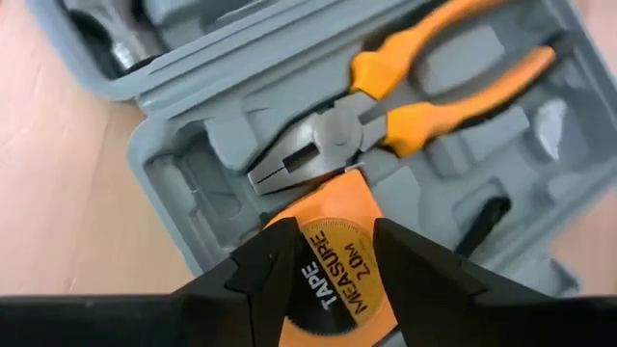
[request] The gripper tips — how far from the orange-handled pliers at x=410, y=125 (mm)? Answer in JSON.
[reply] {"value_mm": 46}
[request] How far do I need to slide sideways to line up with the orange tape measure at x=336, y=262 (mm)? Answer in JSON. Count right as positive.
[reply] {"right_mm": -2}
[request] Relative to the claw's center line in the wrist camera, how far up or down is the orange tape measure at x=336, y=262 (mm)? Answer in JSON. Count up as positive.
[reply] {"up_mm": -2}
